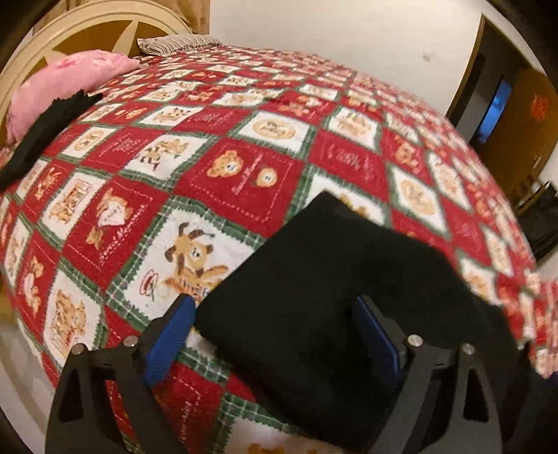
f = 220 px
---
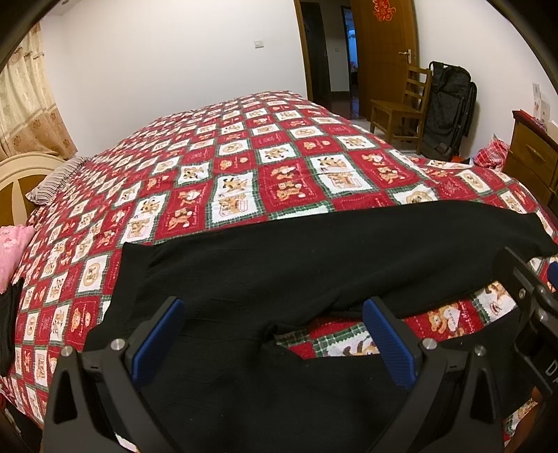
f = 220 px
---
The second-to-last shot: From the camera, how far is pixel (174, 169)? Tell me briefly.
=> Roughly 6.8 in.
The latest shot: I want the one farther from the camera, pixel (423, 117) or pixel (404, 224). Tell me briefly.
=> Probably pixel (423, 117).
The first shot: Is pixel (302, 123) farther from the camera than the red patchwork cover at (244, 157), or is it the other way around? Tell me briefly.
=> It would be pixel (302, 123).
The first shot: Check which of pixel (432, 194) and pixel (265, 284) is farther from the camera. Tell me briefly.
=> Pixel (432, 194) sits farther back.
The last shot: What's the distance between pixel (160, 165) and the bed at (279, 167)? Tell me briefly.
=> Best guess: 14.0 in.
